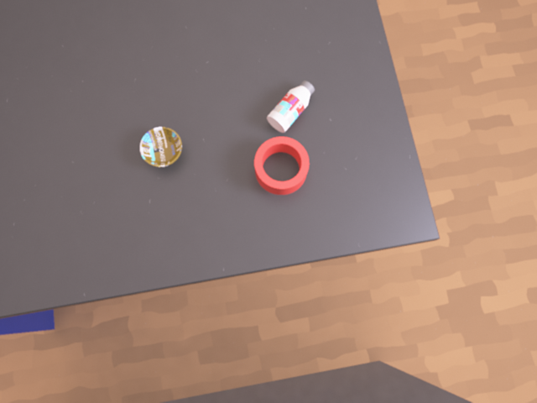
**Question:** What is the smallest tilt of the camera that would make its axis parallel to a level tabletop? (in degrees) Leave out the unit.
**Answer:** 77

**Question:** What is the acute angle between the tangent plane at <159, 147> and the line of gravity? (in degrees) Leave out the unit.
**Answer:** 89

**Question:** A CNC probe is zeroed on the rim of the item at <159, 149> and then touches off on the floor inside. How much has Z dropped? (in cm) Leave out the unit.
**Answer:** 2.5

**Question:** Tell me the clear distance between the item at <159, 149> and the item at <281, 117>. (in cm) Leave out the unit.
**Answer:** 17.7

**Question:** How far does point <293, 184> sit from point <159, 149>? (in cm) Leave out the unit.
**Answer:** 28.1

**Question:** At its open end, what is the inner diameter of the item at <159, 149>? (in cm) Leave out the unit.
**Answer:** 7.6

